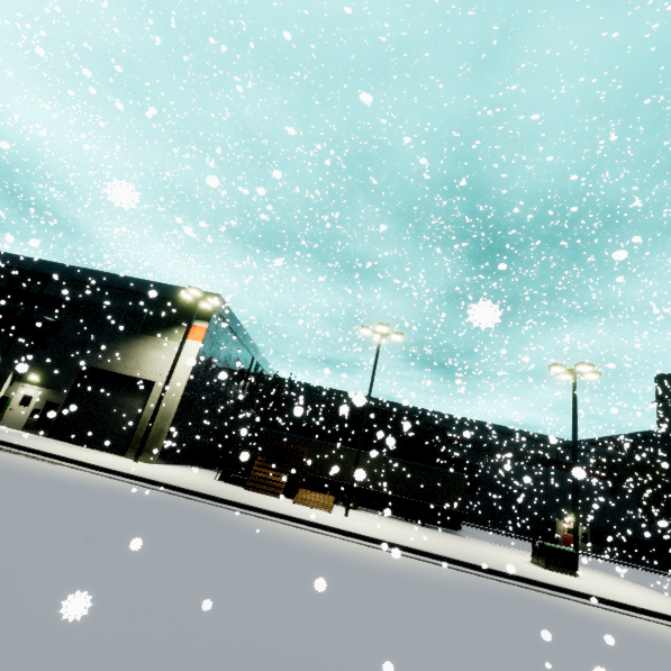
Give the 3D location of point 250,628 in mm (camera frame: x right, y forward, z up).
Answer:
(-1139, 4804, -3918)

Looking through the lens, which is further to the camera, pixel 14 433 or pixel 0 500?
pixel 14 433

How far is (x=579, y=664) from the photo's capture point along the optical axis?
647 centimetres

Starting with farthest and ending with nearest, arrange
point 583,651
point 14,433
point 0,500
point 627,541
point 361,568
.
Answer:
point 627,541 → point 14,433 → point 361,568 → point 0,500 → point 583,651

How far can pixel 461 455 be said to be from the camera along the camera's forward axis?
134 feet

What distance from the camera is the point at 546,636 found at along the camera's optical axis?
7115mm

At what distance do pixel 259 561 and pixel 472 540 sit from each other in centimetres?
1810

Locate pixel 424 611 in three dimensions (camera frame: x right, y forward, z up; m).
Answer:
(1.77, 7.24, -5.55)

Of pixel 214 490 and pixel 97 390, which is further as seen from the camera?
pixel 97 390

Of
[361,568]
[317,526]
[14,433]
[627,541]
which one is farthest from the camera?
[627,541]

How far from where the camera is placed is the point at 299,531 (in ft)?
41.0

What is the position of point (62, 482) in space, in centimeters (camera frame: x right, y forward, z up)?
(-834, 1096, -452)

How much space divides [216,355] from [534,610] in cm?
2216

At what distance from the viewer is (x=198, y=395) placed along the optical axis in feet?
79.6

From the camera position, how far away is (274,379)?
4237cm

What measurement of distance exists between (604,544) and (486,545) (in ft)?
91.6

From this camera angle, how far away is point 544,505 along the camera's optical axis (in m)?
38.8

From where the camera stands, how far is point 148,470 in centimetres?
1674

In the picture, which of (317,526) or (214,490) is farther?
(214,490)

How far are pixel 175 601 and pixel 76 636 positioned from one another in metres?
1.49

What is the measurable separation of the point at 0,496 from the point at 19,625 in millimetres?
6102

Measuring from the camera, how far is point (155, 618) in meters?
4.48

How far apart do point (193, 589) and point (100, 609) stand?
1.54 metres
